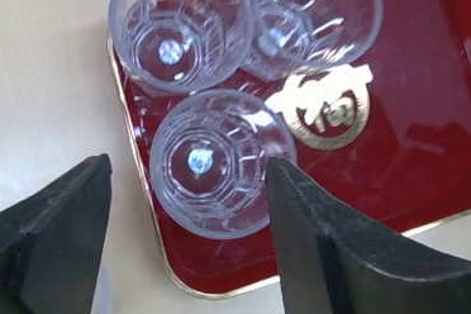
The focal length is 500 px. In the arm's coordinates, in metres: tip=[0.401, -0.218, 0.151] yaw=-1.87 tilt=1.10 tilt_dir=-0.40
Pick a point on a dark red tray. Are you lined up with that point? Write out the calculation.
Dark red tray: at (441, 150)
Going straight down, the gripper lands at: (154, 187)
Offset right in the picture ≈ 0.181 m
Offset up in the picture ≈ 0.024 m
Picture right, in the arm's axes = (cos(yaw), sin(yaw)) = (cos(-1.87), sin(-1.87)) = (-0.295, -0.956)
Picture up, in the arm's axes = (-sin(yaw), cos(yaw)) = (0.956, -0.295)
Move = offset right · picture right + offset up · picture up = 0.181 · (-0.295, -0.956) + 0.024 · (0.956, -0.295) = (-0.030, -0.180) m
Goal = tip + move = (0.401, -0.218) + (-0.030, -0.180) = (0.371, -0.398) m
Distance to move = √((-0.030)² + (-0.180)²) = 0.182 m
Lined up (within 0.02 m)? 0.182 ≥ 0.02, so no
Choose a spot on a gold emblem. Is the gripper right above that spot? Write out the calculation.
Gold emblem: at (323, 106)
Going straight down, the gripper lands at: (154, 187)
Offset right in the picture ≈ 0.102 m
Offset up in the picture ≈ 0.049 m
Picture right, in the arm's axes = (cos(yaw), sin(yaw)) = (cos(-1.87), sin(-1.87)) = (-0.295, -0.956)
Picture up, in the arm's axes = (-sin(yaw), cos(yaw)) = (0.956, -0.295)
Move = offset right · picture right + offset up · picture up = 0.102 · (-0.295, -0.956) + 0.049 · (0.956, -0.295) = (0.017, -0.112) m
Goal = tip + move = (0.401, -0.218) + (0.017, -0.112) = (0.418, -0.330) m
Distance to move = √(0.017² + (-0.112)²) = 0.113 m
Lined up (within 0.02 m)? 0.113 ≥ 0.02, so no
